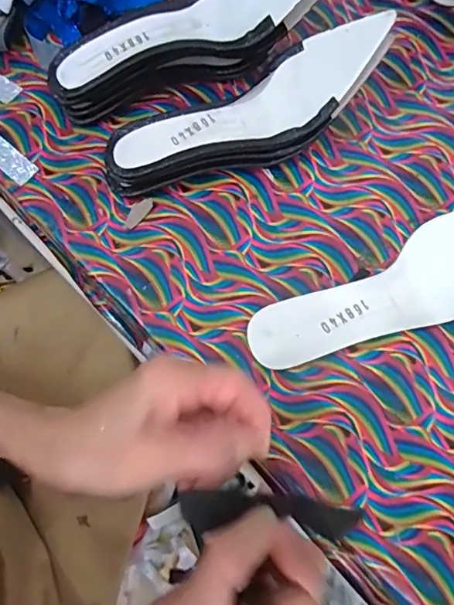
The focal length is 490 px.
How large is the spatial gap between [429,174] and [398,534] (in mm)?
307

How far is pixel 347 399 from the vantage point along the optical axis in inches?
15.97

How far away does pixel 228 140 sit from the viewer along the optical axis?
418 millimetres

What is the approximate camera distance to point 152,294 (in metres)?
0.418

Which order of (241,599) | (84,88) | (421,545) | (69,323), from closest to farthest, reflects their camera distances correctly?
1. (241,599)
2. (421,545)
3. (84,88)
4. (69,323)

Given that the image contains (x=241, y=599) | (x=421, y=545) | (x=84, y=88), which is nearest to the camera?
(x=241, y=599)

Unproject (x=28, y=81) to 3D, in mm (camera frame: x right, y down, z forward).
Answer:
(-204, -227, 474)

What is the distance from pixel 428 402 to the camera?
40.8 cm

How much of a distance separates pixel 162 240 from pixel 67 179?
11.0 cm

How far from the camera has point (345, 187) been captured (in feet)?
1.505

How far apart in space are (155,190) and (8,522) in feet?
1.020

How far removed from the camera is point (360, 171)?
465 mm

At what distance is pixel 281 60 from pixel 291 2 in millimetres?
47

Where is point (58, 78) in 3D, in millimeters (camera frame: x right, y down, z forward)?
(-156, -208, 431)

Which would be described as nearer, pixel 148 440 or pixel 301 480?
pixel 148 440

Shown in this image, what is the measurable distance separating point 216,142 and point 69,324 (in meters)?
0.234

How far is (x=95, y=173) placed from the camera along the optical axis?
0.447 metres

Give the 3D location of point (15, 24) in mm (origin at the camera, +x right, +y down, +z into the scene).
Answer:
(-215, -284, 468)

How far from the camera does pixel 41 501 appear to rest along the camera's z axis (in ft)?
1.427

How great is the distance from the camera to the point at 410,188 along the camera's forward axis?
1.522 ft

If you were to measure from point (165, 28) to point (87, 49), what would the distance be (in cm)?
7.4

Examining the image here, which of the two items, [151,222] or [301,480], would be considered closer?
[301,480]

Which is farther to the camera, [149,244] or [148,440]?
[149,244]
